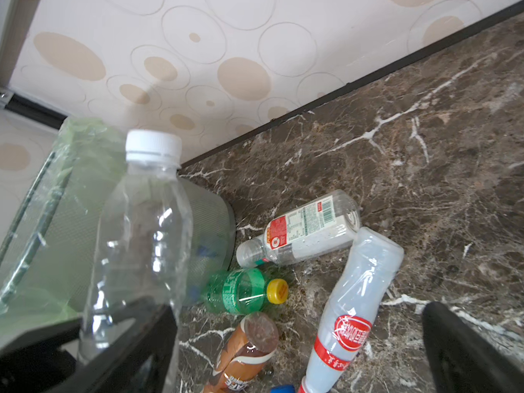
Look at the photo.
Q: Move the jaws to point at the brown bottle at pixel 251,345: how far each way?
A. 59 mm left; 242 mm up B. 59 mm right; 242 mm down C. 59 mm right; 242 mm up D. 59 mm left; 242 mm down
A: D
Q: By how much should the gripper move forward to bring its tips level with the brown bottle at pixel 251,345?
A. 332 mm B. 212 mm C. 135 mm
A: C
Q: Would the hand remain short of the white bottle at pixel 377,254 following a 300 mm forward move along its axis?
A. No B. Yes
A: A
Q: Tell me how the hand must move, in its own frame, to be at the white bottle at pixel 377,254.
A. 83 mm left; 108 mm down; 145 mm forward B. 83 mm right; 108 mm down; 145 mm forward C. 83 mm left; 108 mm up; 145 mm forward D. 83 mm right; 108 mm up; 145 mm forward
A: B
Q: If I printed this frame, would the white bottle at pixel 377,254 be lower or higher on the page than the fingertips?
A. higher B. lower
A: A
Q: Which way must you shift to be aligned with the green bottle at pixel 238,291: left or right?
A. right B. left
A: B
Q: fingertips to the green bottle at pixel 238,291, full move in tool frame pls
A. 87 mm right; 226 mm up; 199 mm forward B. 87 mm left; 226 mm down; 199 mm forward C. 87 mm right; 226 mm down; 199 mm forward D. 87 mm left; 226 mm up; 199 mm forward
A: B
